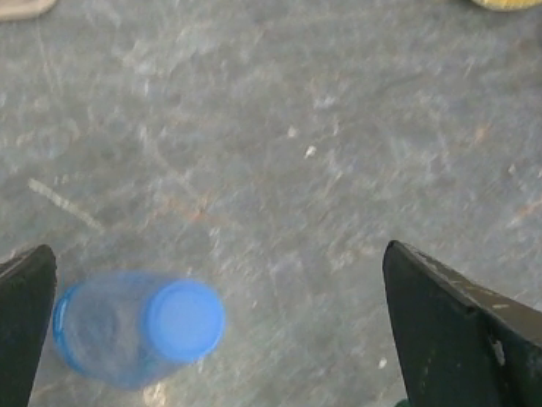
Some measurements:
Splitting the image down the middle and listing items per half, on which half's list, right or left, does the blue-tinted bottle at (136, 328) appear?
A: left
B: right
A
Between the blue-tinted bottle at (136, 328) and the image centre, which has the larger pixel x-coordinate, the centre or the object?
A: the centre
B: the object
A
